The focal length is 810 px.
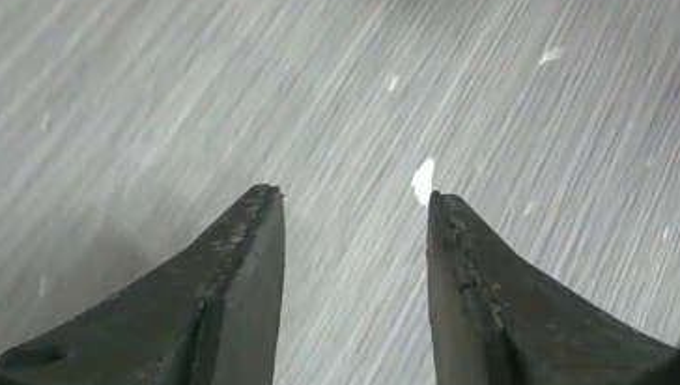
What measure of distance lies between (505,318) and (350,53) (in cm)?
12.9

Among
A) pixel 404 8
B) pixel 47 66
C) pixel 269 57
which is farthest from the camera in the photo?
pixel 404 8

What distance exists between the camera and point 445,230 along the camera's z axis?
0.132 metres

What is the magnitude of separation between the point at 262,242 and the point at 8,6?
0.263 ft

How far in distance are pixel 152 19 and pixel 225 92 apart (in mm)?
23

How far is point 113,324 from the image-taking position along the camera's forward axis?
8.7cm

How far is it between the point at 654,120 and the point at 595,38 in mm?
36

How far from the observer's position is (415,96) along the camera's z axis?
214mm

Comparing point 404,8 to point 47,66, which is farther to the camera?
point 404,8

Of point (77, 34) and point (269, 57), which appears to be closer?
point (77, 34)

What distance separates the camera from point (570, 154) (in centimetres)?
24.2

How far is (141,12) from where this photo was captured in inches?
7.02

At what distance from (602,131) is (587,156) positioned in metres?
0.011

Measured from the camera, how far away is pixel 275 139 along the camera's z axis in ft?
0.630

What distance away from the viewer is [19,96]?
0.164 meters

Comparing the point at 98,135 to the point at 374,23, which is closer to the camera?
the point at 98,135

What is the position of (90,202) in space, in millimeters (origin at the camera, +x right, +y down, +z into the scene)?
(-51, 2, 169)

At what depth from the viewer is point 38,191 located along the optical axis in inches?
6.46

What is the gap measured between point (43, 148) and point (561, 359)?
0.410 ft

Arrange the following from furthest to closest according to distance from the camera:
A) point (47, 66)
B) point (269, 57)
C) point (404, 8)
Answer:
point (404, 8), point (269, 57), point (47, 66)

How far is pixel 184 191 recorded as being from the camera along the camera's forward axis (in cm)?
17.9

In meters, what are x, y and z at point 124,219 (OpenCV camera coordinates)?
(-0.045, 0.005, 0.172)

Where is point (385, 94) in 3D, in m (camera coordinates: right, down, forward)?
(0.012, -0.026, 0.210)
